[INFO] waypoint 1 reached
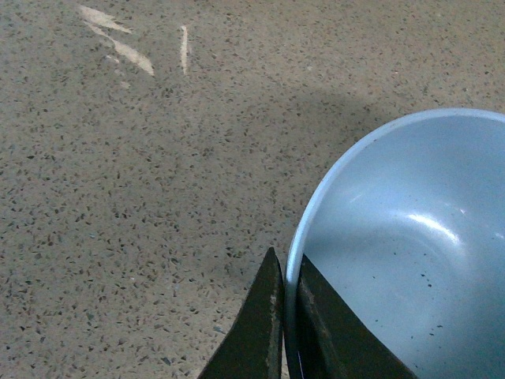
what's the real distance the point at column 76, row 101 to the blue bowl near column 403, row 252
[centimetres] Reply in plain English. Approximately 18.7 cm.
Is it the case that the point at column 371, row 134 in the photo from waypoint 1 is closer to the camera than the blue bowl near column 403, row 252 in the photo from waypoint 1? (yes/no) yes
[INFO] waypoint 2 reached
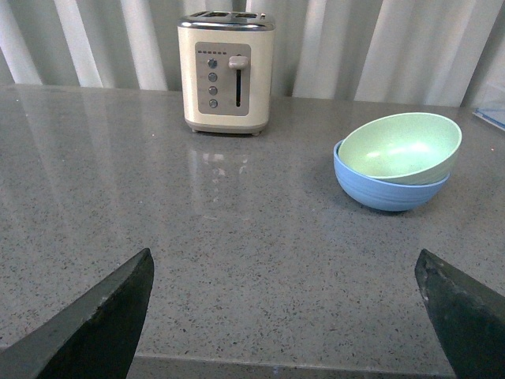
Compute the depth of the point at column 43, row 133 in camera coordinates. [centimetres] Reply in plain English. 54.9 cm from the camera.
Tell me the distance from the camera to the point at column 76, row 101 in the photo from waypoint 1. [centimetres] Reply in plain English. Looks like 17.8 cm.
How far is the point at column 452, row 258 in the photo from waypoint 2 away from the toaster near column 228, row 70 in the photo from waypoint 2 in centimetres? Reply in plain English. Somewhere around 39.1 cm.
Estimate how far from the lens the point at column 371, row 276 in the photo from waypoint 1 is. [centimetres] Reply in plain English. Maybe 13.1 cm.
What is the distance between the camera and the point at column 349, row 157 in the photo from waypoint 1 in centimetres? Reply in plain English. I'd estimate 9.0 cm.
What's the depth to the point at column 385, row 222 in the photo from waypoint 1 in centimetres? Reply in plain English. The camera is 13.3 cm from the point at column 385, row 222 in the photo from waypoint 1.
